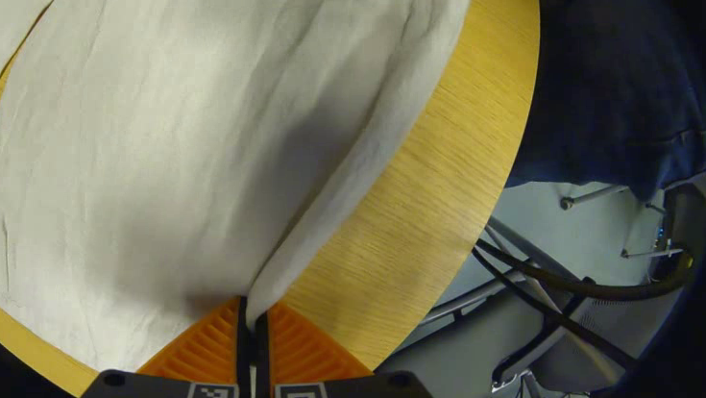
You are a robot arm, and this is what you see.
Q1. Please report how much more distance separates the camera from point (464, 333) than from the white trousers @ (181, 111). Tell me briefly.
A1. 40 centimeters.

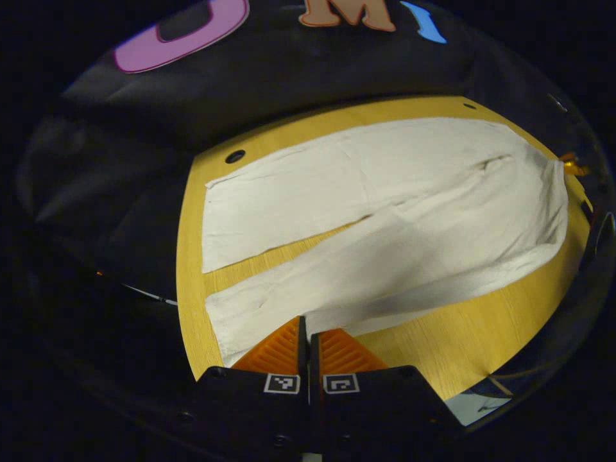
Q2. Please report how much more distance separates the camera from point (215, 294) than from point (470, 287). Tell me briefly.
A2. 6 centimeters.

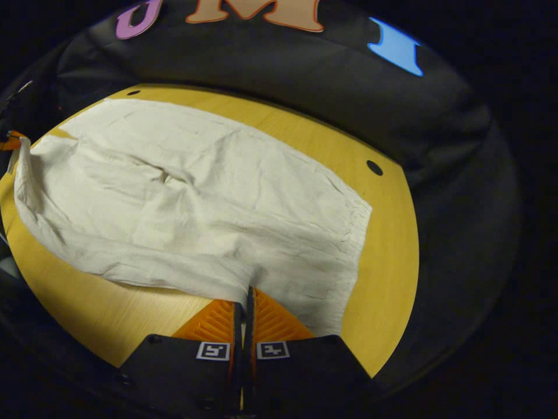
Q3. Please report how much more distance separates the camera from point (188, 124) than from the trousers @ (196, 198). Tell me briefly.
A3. 10 centimeters.

